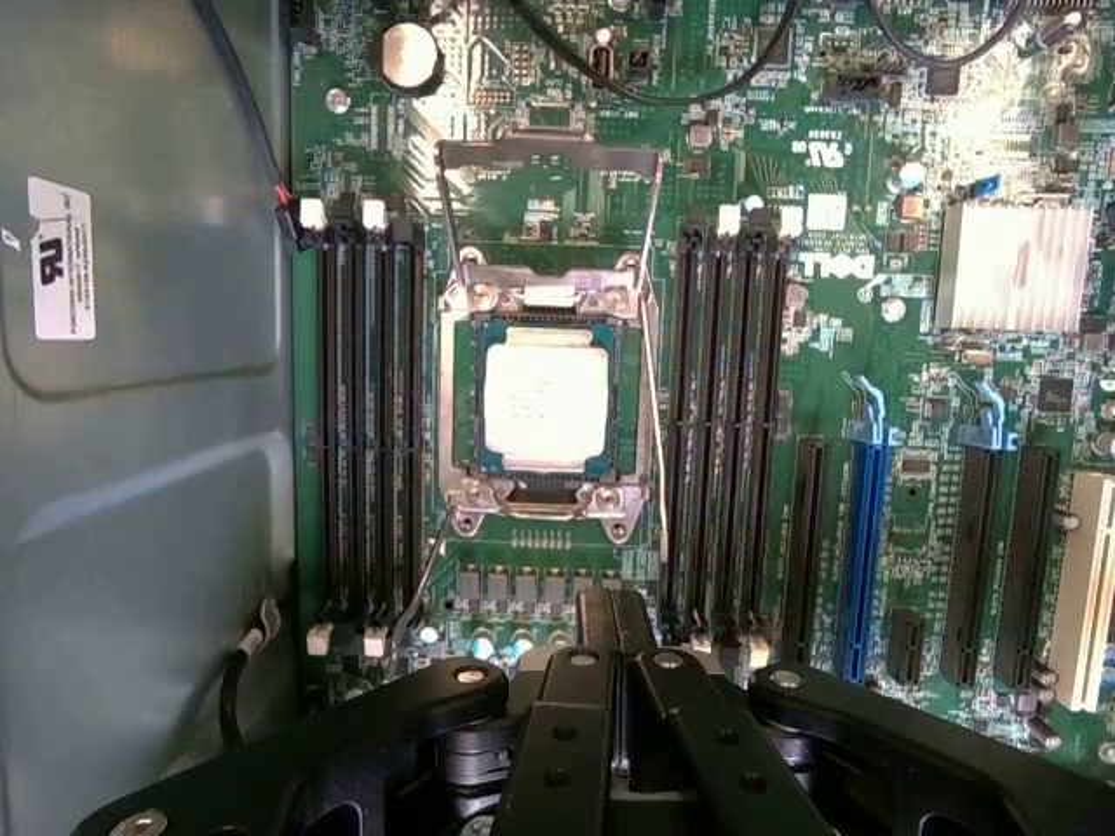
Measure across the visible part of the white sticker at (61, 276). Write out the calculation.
Actual size ≈ 3.0 cm
Endpoints: (59, 186), (64, 339)
Size in pixels = sqrt((64 - 59)^2 + (339 - 186)^2) = 153 px
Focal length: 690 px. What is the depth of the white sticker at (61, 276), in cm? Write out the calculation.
Distance from the camera = focal length * actual size / size in pixels = 690 * 3.0 / 153 = 13.5 cm
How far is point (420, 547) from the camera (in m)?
0.25
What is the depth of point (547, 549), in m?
0.25
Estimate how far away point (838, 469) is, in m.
0.25
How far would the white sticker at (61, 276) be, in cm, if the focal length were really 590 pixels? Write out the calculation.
Distance from the camera = focal length * actual size / size in pixels = 590 * 3.0 / 153 = 11.6 cm
